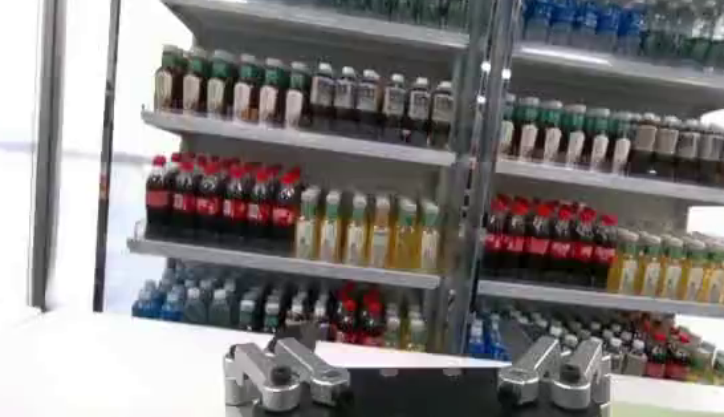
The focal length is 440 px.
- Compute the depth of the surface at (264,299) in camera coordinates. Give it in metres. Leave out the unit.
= 1.39
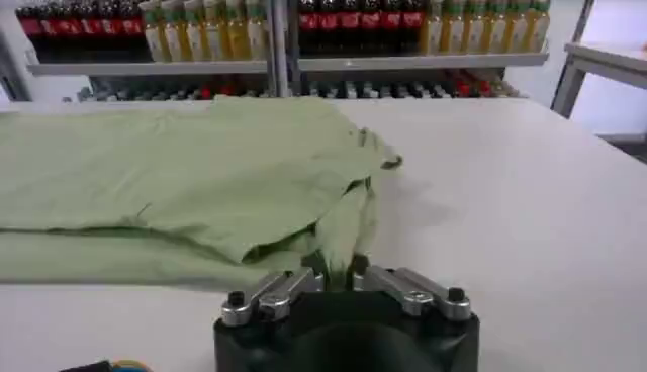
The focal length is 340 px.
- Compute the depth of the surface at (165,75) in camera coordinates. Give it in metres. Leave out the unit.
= 1.44
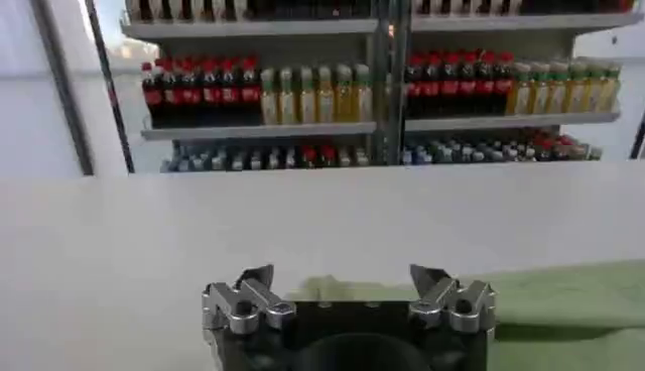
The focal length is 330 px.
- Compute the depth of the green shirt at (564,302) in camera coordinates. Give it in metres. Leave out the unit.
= 0.28
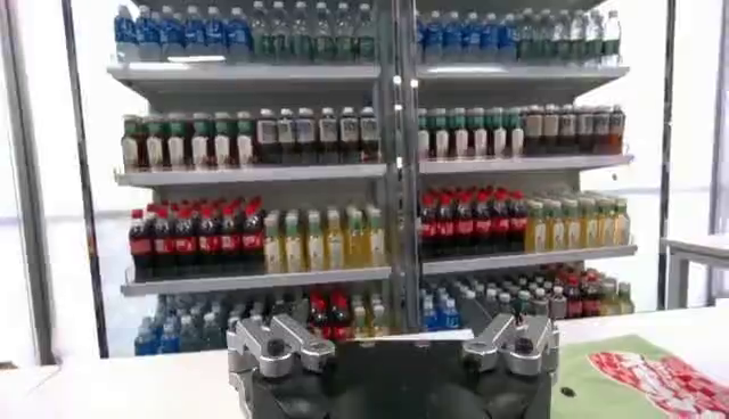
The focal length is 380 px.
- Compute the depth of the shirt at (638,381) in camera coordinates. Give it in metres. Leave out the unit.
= 0.44
